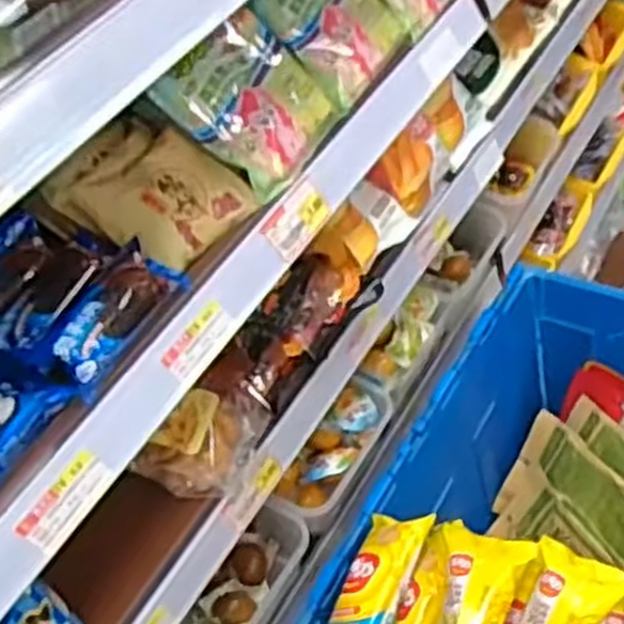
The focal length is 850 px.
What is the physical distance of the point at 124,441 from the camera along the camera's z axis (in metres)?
0.61

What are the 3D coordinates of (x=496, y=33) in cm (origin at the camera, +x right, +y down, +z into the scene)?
(22.7, -33.8, 103.6)

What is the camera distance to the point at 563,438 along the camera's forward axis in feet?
3.35

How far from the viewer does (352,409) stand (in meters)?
0.92

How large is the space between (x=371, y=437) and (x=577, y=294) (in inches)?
12.46

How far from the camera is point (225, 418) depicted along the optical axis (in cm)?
73.2

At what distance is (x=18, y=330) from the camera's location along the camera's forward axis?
2.017 ft

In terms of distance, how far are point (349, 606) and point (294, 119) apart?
421mm

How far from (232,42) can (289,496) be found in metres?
0.44

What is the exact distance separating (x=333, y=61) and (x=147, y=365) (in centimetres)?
32.0

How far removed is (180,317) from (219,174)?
0.12m

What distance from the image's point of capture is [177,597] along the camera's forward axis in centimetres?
70.5

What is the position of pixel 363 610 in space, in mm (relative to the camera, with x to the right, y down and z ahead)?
(46, 264, 733)

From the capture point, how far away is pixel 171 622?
70.1cm

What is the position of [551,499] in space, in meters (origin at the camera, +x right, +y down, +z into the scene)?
(0.296, 0.233, 1.001)

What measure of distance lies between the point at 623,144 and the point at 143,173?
43.04 inches

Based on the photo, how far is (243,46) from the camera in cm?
71.6

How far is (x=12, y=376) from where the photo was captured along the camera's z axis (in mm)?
604
